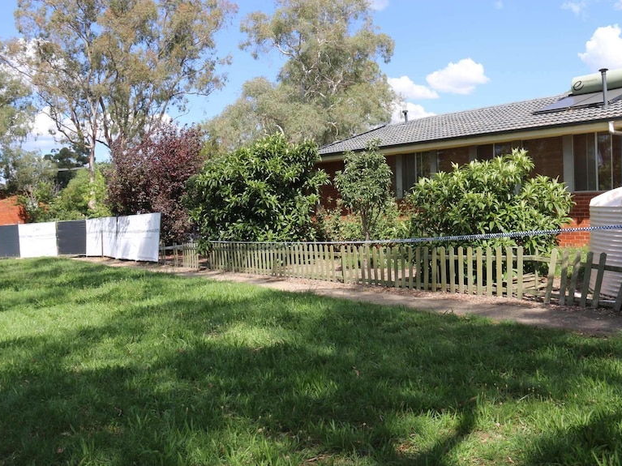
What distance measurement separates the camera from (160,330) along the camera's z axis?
615 centimetres

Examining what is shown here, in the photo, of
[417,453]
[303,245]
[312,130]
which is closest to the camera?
[417,453]

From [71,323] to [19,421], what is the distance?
3150 mm

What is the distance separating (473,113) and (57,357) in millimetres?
17896

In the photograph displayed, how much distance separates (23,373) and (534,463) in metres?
4.14

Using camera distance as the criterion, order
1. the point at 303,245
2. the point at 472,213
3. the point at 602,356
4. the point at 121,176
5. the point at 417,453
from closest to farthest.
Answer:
the point at 417,453, the point at 602,356, the point at 472,213, the point at 303,245, the point at 121,176

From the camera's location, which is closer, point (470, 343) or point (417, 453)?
point (417, 453)

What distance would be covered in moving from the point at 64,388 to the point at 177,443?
1567 mm

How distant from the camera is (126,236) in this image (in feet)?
55.9

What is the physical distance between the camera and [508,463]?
2928 mm

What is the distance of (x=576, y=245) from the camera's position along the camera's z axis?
1333cm

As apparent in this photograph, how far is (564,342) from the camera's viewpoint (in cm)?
513

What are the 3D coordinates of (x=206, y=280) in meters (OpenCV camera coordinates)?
(-2.03, 0.91, 10.71)

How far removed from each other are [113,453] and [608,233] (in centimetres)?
685

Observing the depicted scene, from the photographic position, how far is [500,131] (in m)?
14.1

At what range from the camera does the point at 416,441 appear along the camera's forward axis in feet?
10.6

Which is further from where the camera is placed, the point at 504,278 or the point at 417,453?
the point at 504,278

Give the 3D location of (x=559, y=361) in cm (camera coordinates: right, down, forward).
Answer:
(204, 105, 449)

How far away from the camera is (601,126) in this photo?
12420mm

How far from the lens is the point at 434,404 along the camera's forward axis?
147 inches

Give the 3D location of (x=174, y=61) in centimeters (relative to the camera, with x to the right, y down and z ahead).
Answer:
(-923, -1160, 3735)

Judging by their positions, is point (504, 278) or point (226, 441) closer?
point (226, 441)

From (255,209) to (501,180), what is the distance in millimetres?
5743
